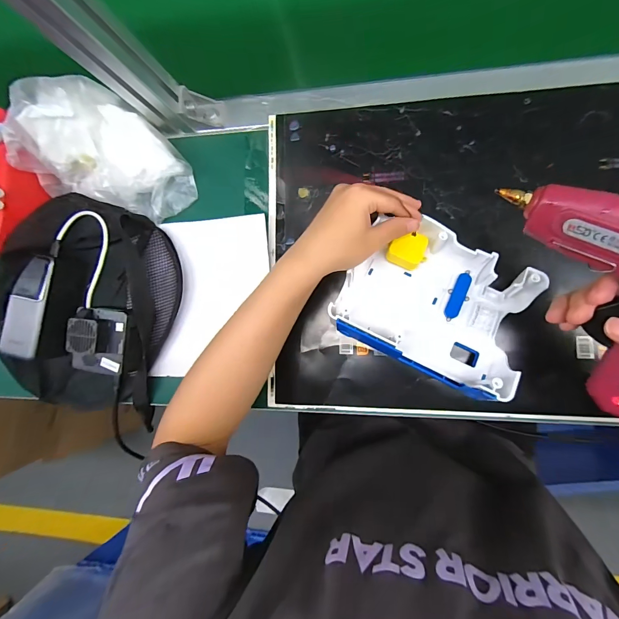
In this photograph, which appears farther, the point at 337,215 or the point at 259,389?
the point at 259,389

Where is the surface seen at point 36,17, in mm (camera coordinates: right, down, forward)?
(-212, -231, 264)

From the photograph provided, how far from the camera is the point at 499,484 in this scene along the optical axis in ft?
1.038

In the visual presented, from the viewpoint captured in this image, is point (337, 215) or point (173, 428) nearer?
point (337, 215)

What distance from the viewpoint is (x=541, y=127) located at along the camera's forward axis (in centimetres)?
32.9

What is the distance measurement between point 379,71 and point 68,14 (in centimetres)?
101.9

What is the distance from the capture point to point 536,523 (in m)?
0.264

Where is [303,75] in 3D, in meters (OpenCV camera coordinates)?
(-0.015, -0.756, 1.019)

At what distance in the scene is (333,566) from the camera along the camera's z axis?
0.776ft

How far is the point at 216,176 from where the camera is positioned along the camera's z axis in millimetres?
454

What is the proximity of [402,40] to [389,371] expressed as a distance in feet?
3.548

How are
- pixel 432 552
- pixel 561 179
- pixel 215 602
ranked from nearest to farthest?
pixel 215 602 → pixel 432 552 → pixel 561 179

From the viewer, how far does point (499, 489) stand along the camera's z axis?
310 millimetres

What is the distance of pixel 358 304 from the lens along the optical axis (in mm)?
356

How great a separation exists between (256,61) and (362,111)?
825mm

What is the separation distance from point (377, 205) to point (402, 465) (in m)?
0.260

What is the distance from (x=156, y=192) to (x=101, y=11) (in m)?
0.173

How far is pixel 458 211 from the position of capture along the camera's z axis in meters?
0.355

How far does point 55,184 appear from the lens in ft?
1.443

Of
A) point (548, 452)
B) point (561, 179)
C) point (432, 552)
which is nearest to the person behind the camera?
point (432, 552)

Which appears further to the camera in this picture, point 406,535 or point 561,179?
point 561,179

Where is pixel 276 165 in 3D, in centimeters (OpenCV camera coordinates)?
(-3.9, -18.1, 40.3)

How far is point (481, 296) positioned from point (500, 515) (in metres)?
0.200
